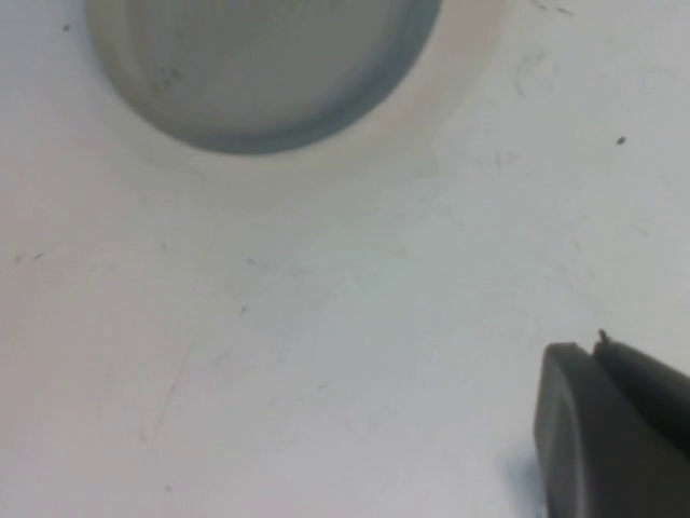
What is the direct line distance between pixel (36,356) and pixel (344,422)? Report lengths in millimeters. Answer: Around 168 millimeters.
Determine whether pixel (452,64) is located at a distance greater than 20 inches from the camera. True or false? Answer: False.
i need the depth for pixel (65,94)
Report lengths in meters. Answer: Its depth is about 0.374 meters.
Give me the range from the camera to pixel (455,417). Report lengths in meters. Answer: Close to 0.319 meters.
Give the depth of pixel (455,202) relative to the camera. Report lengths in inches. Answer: 13.2 inches, roughly.
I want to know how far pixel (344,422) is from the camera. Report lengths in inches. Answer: I'd estimate 12.8 inches.
